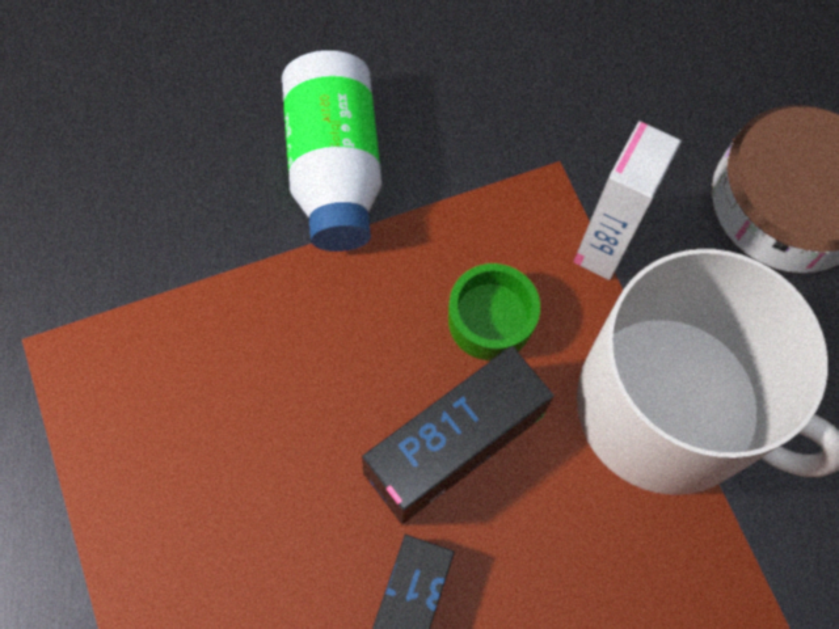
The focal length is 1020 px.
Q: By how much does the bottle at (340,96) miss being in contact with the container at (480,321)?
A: 49 millimeters
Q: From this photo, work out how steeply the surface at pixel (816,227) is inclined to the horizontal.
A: 0°
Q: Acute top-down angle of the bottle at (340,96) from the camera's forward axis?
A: 11°
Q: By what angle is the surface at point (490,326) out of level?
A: 0°
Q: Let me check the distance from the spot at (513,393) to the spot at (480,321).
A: 60 millimeters
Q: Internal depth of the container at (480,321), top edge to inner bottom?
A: 16 millimeters
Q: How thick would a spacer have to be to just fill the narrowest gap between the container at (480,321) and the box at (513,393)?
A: 5 millimeters
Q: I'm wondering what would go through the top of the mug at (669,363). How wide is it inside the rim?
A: 89 millimeters
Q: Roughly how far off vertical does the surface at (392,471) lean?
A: 90°
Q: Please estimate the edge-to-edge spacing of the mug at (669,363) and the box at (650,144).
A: 25 millimeters
